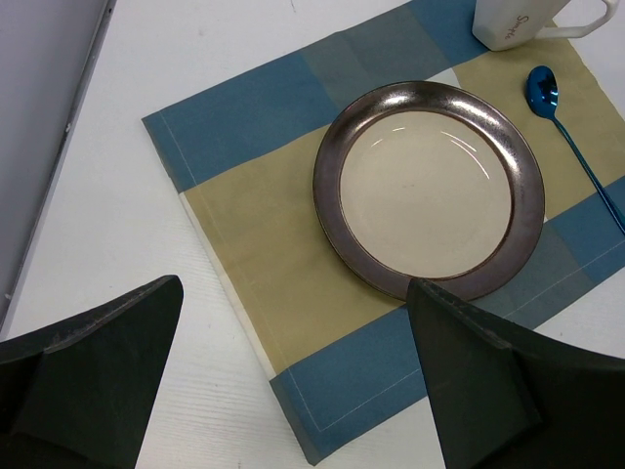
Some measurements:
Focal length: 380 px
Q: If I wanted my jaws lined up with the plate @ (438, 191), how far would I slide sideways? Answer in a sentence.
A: The off-center distance of the plate @ (438, 191) from the gripper centerline is 13.4 cm to the right.
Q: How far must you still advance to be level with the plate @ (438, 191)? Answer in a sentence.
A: The fingertips would come level with the plate @ (438, 191) after a forward move of 19.7 cm.
